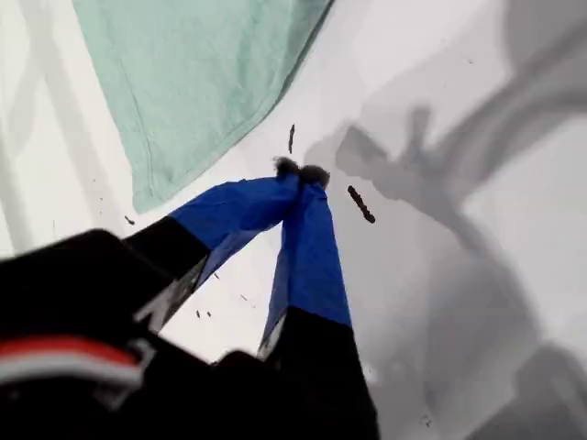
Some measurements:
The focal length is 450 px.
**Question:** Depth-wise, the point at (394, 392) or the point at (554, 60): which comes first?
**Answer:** the point at (554, 60)

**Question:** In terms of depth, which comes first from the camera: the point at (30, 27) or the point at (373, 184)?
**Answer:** the point at (373, 184)

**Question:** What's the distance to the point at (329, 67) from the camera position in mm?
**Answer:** approximately 214 mm

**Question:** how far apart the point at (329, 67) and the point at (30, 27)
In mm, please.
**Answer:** approximately 332 mm

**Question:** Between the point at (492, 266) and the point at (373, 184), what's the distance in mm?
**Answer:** approximately 61 mm

